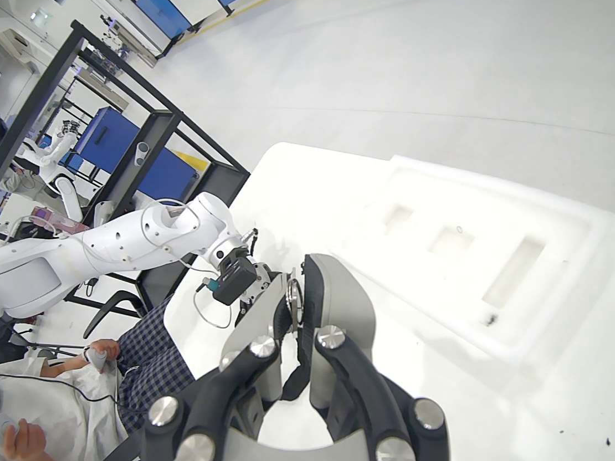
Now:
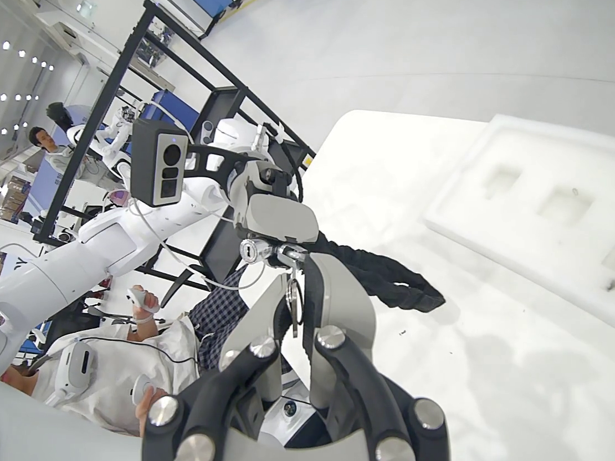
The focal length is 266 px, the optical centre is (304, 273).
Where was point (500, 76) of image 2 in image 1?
[429, 115]
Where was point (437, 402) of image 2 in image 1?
hidden
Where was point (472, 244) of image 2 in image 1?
[372, 278]
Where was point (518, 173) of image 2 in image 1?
[412, 211]
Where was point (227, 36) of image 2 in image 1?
[184, 58]
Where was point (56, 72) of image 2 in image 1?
[3, 80]
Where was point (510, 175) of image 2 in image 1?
[406, 212]
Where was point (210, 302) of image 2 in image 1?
[137, 332]
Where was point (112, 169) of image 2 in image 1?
[50, 184]
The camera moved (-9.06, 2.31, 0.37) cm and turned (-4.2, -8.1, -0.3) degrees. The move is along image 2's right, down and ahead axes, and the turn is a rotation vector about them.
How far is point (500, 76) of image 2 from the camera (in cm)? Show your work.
Match in image 1: (429, 115)
Lens distortion: too large to triangulate
Depth by eye ≈ 106.4 cm
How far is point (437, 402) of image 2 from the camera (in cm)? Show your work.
Match in image 1: hidden, so can't triangulate
Depth by eye ≈ 38.3 cm
